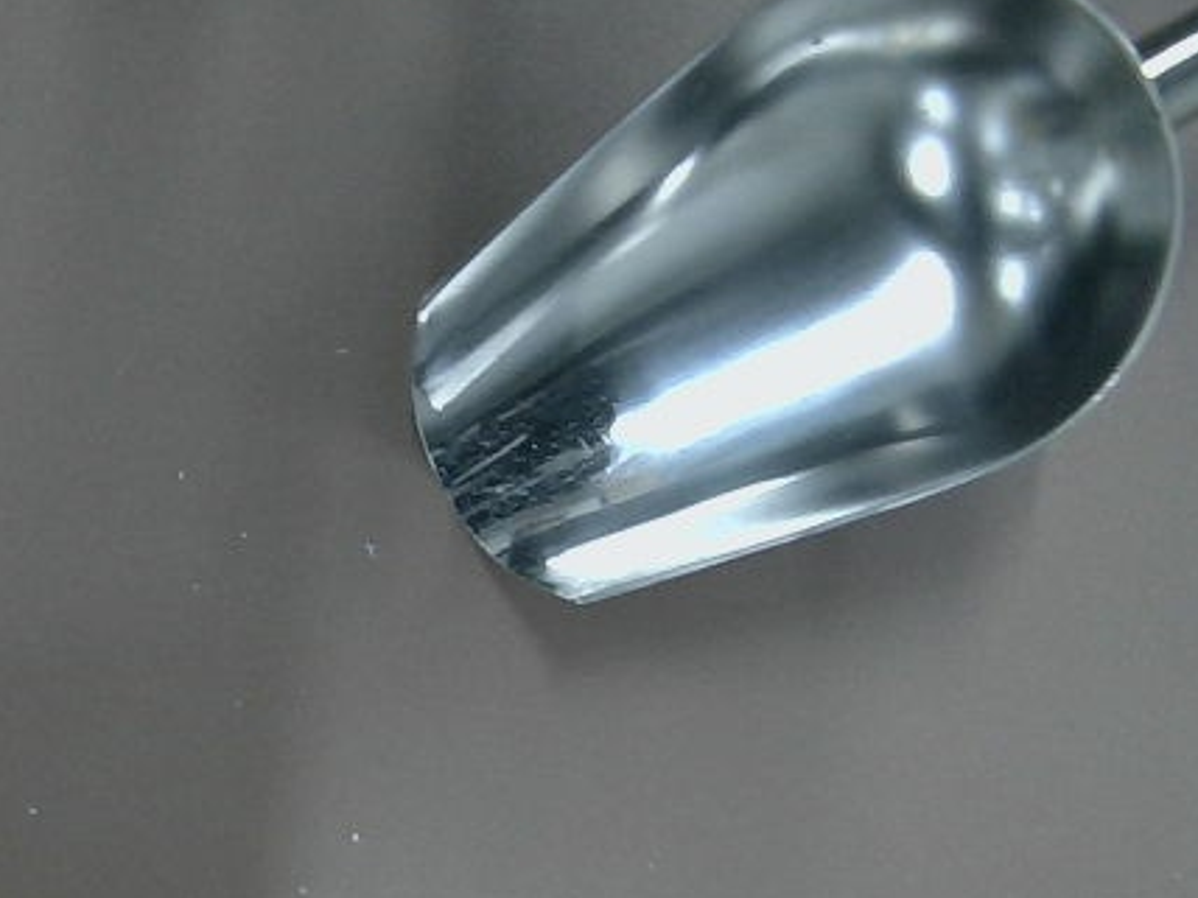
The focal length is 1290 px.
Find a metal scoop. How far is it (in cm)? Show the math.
Pixel: (804, 283)
Opposite edges: (742, 26), (1055, 431)
Span in the image = sqrt((1055 - 742)**2 + (431 - 26)**2) = 512 px
Actual span ~ 9.7 cm
Depth = focal length * actual span / span in the image = 1290 * 9.7 / 512 = 24.4 cm
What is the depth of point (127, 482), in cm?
27.9
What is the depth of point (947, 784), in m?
0.285
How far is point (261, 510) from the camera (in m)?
0.280
